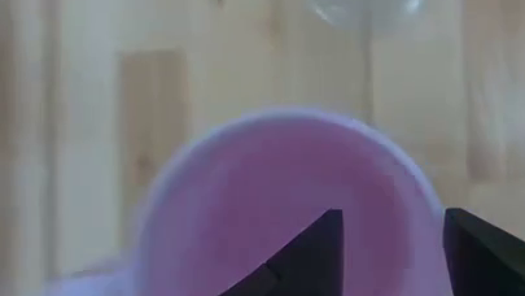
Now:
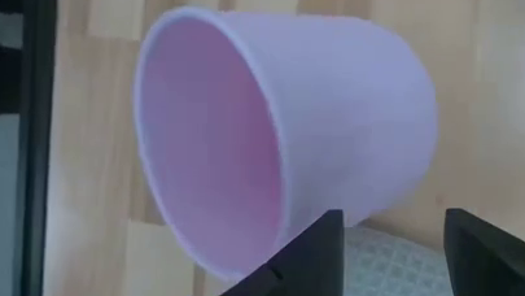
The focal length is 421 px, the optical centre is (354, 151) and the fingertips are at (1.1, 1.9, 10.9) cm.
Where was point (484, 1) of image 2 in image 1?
[286, 44]
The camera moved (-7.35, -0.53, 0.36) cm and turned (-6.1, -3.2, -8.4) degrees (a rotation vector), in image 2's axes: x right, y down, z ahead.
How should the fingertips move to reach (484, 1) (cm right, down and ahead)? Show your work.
Same point in image 1: (286, 44)
Lens distortion: small
Without the rotation = (286, 44) rotated by (6.1, 3.2, 8.4) degrees = (328, -12)
Shift in x = 328 - 484 = -156 px
Pixels from centre = 328 - 354 = -26 px
Depth = (focal length * move right - pixels from centre * move ahead) / shift = (421 * (-7.35) - (-26) * 0.36) / (-156) = (-3094.35 - (-9.36)) / (-156) = -3084.99 / (-156) = 19.8 cm
Right of the camera = (x - centre x) * depth / focal length = (484 - 354) * 19.8 / 421 = 6.1 cm
Down from the camera = (y - centre y) * depth / focal length = (1 - 151) * 19.8 / 421 = -7.1 cm
From the fingertips = (right, down, depth) - fingertips = (6.1, -7.1, 19.8) - (1.1, 1.9, 10.9) = (5.0, -9.0, 8.9) cm
If I closed now, would that point be between the fingertips? no
